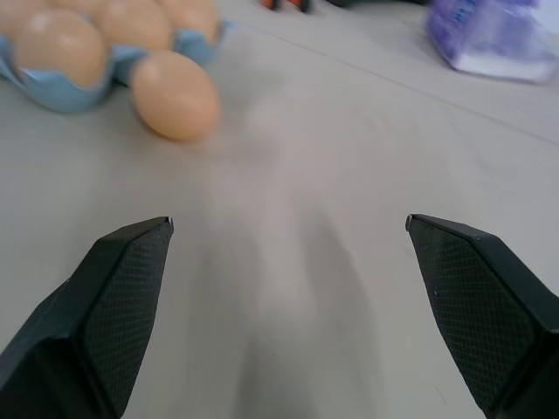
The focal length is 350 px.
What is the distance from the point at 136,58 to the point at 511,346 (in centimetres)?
20.0

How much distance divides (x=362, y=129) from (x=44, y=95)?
0.606 feet

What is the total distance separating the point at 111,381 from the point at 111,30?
18.5 centimetres

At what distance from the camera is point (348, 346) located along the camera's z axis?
12.4 cm

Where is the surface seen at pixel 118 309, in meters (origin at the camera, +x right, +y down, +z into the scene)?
(-0.030, 0.020, 0.066)

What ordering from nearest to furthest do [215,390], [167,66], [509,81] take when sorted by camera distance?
[215,390], [167,66], [509,81]

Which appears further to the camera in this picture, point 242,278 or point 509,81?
point 509,81

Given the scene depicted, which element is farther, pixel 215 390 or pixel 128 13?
pixel 128 13

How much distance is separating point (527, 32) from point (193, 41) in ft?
1.081

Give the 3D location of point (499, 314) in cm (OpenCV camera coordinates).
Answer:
(4.2, 2.0, 6.4)

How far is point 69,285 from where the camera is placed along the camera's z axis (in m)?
0.063

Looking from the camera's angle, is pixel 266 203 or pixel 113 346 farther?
pixel 266 203

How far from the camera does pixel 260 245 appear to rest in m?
0.154

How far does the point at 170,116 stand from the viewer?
171 millimetres

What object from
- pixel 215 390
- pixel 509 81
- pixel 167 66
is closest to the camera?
pixel 215 390

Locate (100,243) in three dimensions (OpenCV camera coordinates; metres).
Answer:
(-0.038, 0.008, 0.074)

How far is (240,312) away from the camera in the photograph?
0.130m

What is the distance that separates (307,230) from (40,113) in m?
0.161

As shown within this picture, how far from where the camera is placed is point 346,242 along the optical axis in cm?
16.1

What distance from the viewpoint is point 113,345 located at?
6.5 centimetres

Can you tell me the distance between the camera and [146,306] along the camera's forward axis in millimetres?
81

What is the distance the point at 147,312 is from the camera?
0.081 meters

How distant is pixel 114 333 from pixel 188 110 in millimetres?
129
